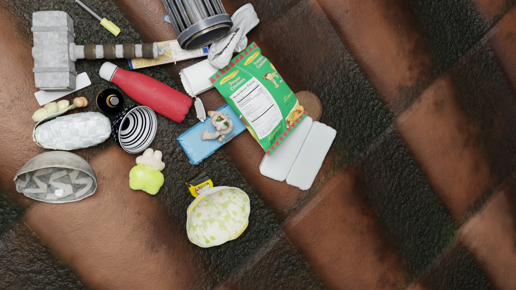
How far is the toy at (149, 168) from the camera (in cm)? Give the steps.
Edge pixels: (149, 147), (150, 194)
True size parallel to the image plane ≈ 12.0 cm
Size in the image = √((150 − 149)² + (194 − 147)²) = 47 px
Focal length ≈ 420 px
Distance = focal length × true size / size in the image = 420 × 12.0 / 47 = 107.2 cm
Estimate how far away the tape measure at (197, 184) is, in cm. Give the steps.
Edge pixels: (188, 190), (209, 177)
True size parallel to the image plane ≈ 6.6 cm
Size in the image = √((209 − 188)² + (190 − 177)²) = 25 px
Distance = focal length × true size / size in the image = 420 × 6.6 / 25 = 110.9 cm
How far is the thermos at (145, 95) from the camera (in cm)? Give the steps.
Edge pixels: (100, 67), (188, 111)
True size parallel to the image plane ≈ 24.7 cm
Size in the image = √((188 − 100)² + (111 − 67)²) = 98 px
Distance = focal length × true size / size in the image = 420 × 24.7 / 98 = 105.9 cm
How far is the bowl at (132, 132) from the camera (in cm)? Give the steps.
Edge pixels: (135, 104), (135, 153)
True size parallel to the image plane ≈ 12.3 cm
Size in the image = 153 − 104 = 49 px
Distance = focal length × true size / size in the image = 420 × 12.3 / 49 = 105.4 cm
